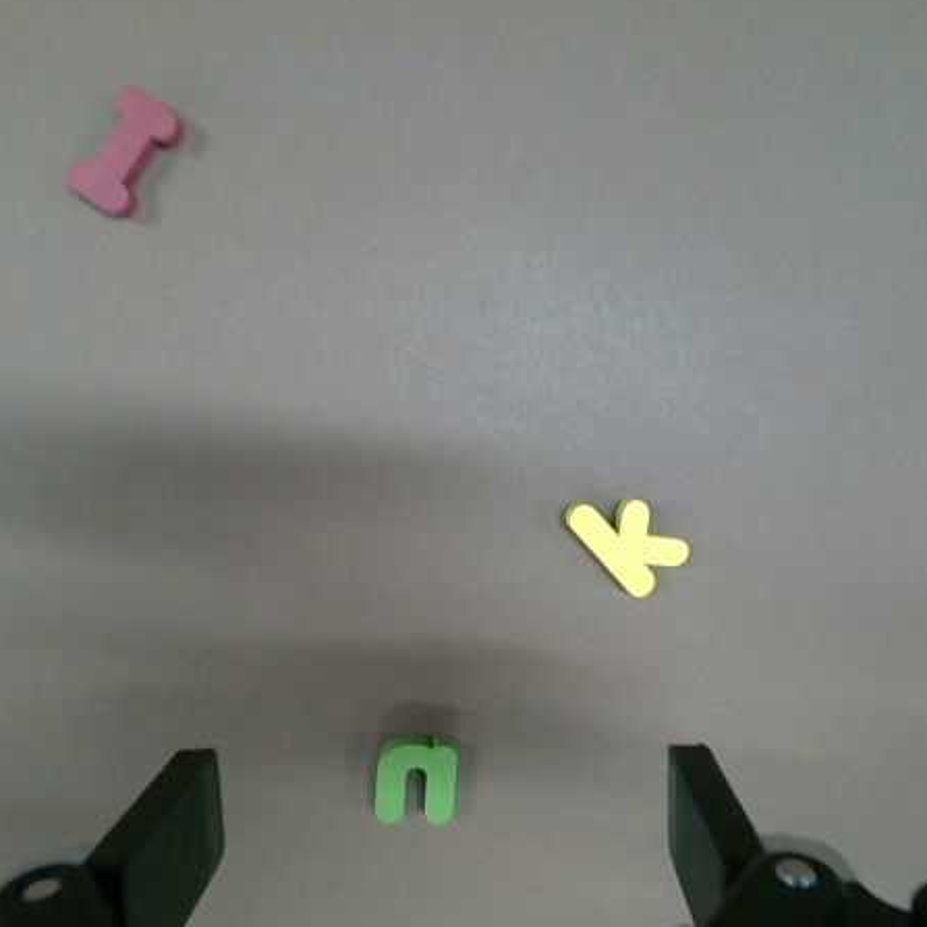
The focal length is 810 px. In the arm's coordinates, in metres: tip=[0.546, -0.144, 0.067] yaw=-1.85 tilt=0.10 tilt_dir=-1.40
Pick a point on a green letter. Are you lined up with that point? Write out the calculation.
Green letter: pixel (432, 755)
Going straight down, the gripper lands at: (436, 655)
Error right in the picture ≈ -0.002 m
Error up in the picture ≈ -0.028 m
Picture right, in the arm's axes = (cos(yaw), sin(yaw)) = (cos(-1.85), sin(-1.85)) = (-0.276, -0.961)
Picture up, in the arm's axes = (-sin(yaw), cos(yaw)) = (0.961, -0.276)
Move = error right × picture right + error up × picture up = -0.002 × (-0.276, -0.961) + (-0.028) × (0.961, -0.276) = (-0.026, 0.010) m
Target = tip + move = (0.546, -0.144) + (-0.026, 0.010) = (0.520, -0.134) m
Distance to move = √((-0.026)² + 0.010²) = 0.028 m
Lined up (within 0.02 m)? 0.028 ≥ 0.02, so no
